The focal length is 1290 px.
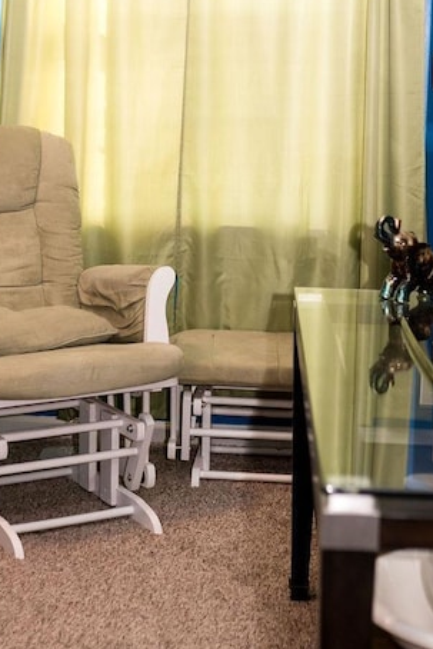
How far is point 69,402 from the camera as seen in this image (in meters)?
3.36

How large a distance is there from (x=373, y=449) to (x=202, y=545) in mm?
1587

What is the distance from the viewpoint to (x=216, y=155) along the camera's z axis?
4114 mm

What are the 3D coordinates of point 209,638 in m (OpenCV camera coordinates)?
(-0.02, 0.65, 2.79)

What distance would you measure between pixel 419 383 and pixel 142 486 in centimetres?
169

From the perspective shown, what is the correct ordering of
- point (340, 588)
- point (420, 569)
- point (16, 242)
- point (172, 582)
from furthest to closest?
1. point (16, 242)
2. point (172, 582)
3. point (420, 569)
4. point (340, 588)

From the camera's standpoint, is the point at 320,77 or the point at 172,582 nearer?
the point at 172,582

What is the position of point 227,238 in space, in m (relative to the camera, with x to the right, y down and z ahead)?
(0.04, -0.28, 4.14)

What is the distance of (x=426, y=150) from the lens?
419cm

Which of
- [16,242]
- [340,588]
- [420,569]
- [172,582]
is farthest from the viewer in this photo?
[16,242]

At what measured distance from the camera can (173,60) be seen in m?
4.07

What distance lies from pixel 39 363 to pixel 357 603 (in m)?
1.73

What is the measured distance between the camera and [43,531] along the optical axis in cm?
337

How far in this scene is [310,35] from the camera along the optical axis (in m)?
4.02

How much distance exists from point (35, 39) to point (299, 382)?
1790 mm

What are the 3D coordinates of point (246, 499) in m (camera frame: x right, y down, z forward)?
(0.08, 0.48, 3.64)

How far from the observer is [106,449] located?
12.1 feet

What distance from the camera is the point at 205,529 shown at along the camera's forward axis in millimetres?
3407

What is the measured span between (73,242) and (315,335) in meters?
1.55

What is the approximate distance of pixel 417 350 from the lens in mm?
2408

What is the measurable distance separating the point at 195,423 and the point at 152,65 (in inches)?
44.8

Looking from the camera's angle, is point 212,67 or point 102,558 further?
point 212,67
